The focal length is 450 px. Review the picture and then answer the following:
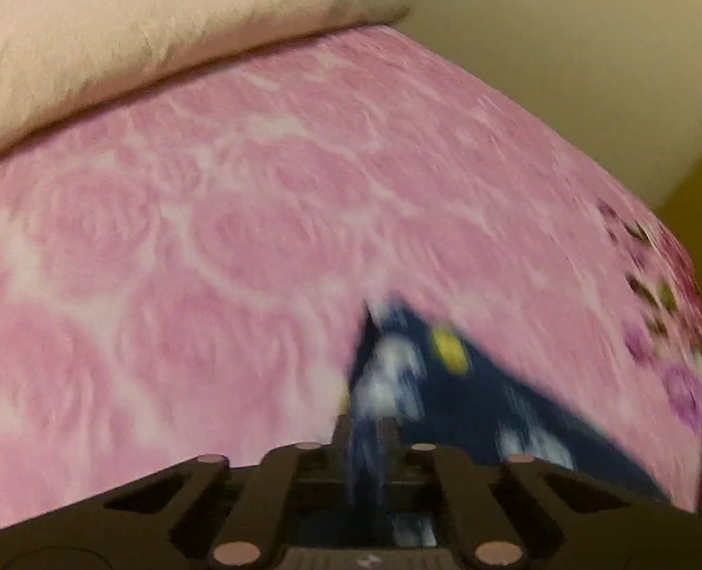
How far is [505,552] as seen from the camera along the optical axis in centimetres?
5.7

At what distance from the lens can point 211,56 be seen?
50.5 centimetres

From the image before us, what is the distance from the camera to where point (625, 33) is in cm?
113.1

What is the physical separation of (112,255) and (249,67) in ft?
1.18

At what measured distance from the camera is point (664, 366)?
41.7cm

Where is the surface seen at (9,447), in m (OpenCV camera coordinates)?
(-0.211, 0.090, 0.203)

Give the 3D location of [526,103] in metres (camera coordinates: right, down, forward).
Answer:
(0.632, -0.688, 1.492)

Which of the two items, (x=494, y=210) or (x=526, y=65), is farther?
(x=526, y=65)

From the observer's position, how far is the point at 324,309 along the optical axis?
0.34m

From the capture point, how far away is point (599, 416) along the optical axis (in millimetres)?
342

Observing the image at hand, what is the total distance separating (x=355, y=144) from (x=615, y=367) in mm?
365

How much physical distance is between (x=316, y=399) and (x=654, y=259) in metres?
0.56

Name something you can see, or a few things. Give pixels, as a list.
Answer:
- navy printed cloth (437, 391)

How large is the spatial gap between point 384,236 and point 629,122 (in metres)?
1.40

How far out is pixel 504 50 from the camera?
1413 millimetres

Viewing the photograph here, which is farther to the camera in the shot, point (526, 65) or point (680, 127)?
point (526, 65)

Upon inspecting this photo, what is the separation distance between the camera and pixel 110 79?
15.59 inches

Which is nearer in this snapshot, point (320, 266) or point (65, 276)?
point (65, 276)
